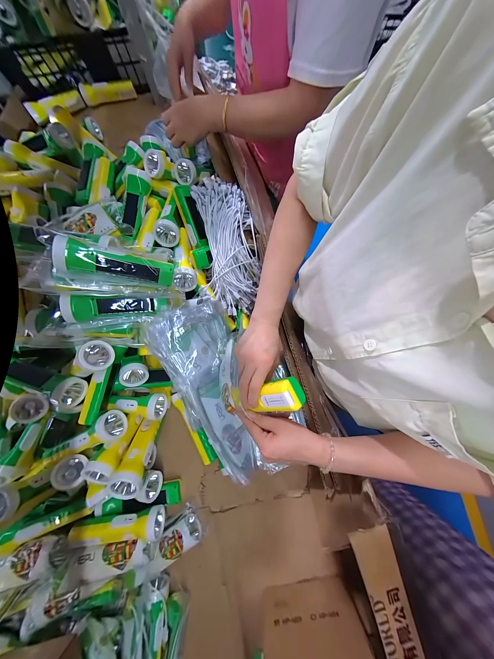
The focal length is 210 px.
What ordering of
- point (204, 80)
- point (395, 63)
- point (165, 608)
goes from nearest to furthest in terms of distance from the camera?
point (395, 63) < point (165, 608) < point (204, 80)

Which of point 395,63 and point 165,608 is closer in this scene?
point 395,63

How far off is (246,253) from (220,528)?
61.9cm

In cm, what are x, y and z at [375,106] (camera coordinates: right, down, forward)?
(10.8, -18.7, 17.6)

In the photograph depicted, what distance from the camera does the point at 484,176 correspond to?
13.2cm

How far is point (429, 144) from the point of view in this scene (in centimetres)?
14.5

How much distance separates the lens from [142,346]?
0.405 meters

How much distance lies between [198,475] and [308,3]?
86.5 cm

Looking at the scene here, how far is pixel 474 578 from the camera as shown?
33.7cm

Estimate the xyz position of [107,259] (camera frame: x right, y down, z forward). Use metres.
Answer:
(-0.221, -0.110, 0.329)

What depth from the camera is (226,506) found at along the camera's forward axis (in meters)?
0.469

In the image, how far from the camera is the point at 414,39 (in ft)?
0.472

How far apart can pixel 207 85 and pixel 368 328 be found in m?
0.770

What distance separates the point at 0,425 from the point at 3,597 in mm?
298

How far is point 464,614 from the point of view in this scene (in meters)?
0.307

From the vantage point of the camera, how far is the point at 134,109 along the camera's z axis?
691 millimetres

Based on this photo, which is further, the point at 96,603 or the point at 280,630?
the point at 96,603

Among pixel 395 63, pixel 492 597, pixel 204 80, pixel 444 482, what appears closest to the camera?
pixel 395 63

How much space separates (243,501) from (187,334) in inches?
15.63

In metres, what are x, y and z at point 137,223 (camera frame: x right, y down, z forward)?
(-0.245, -0.237, 0.468)

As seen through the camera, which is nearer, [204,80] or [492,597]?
[492,597]

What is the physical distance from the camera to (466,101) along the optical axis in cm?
12.7

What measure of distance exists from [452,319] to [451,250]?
0.050 metres
